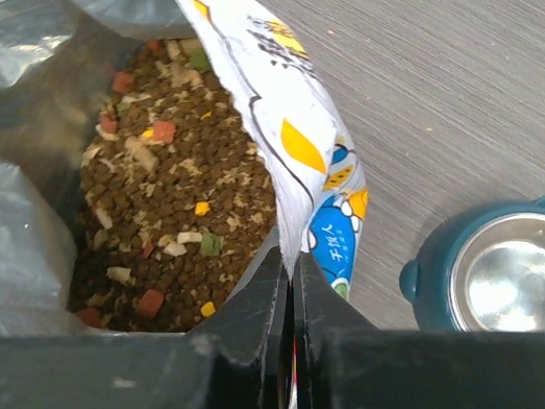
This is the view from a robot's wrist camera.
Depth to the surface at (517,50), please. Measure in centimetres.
Roughly 45.6 cm from the viewpoint.
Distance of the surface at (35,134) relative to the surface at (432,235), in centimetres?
I get 32.2 cm.
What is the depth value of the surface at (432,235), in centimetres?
Depth: 40.5 cm.
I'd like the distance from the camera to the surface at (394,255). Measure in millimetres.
It's 407 mm away.
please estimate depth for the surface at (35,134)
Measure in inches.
That's 10.2 in.
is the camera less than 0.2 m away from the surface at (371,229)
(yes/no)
No
